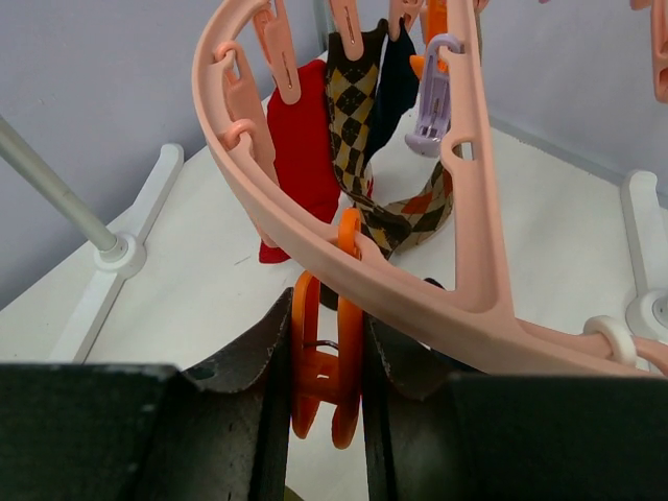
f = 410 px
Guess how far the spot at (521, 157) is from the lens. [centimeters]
about 54.4 cm
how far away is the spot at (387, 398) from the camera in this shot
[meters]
about 0.068 m
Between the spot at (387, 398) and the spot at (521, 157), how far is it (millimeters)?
about 553 mm
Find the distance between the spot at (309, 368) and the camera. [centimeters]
about 12.2 cm
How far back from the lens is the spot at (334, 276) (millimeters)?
about 114 mm
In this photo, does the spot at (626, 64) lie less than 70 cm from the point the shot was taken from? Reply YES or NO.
YES
